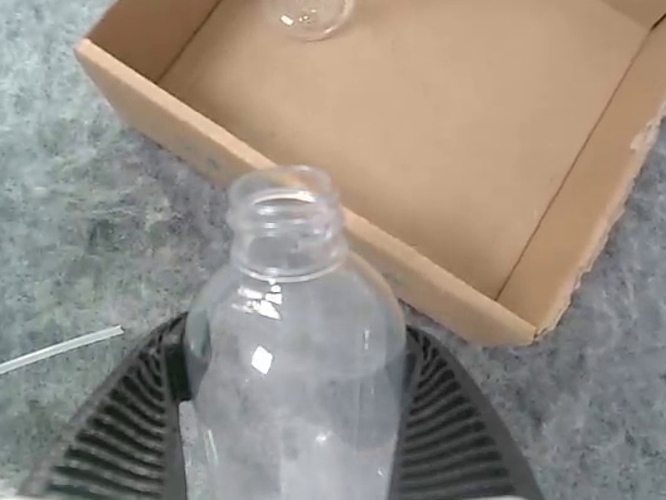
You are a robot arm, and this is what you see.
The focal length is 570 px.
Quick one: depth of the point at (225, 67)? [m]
It's 0.227 meters away.
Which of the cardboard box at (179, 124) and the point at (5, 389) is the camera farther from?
That's the point at (5, 389).
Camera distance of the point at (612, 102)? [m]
Estimated at 0.226 meters.
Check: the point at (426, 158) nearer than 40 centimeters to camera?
yes
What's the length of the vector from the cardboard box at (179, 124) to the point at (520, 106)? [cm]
The distance is about 13.8 centimeters.
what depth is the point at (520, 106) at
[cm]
Close to 23.0 centimeters.
